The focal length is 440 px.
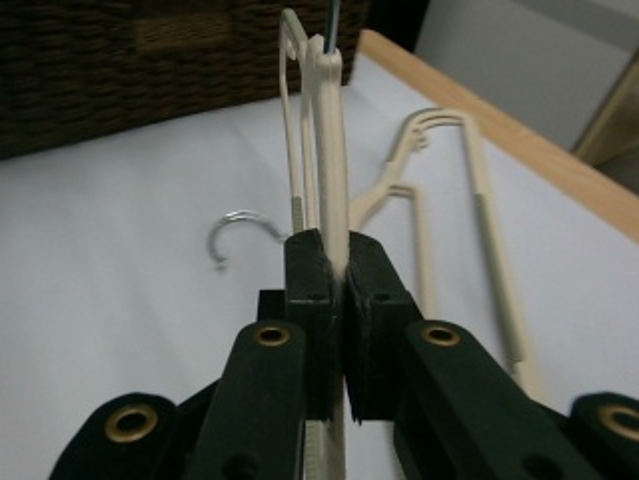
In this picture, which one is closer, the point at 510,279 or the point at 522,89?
the point at 510,279

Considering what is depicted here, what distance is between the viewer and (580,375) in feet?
0.866

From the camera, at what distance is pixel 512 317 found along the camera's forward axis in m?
0.277

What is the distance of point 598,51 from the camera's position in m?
1.244

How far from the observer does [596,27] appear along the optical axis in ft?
4.014

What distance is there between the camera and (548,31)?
1.311 meters

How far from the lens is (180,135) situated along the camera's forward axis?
14.96 inches

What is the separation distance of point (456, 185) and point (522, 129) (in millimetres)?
178

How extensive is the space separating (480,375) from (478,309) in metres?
0.240

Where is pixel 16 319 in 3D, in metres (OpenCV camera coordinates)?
(-0.176, 0.046, 0.240)

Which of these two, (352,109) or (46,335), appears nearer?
(46,335)

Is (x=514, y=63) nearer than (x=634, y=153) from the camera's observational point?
Yes

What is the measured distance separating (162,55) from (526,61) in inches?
53.43

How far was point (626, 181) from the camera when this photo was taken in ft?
4.942

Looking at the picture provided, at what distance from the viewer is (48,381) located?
0.717ft

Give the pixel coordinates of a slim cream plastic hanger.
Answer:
(328, 121)

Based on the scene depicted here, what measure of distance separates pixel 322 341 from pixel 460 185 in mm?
328

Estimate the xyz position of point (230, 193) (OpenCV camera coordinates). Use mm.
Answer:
(-70, -37, 336)
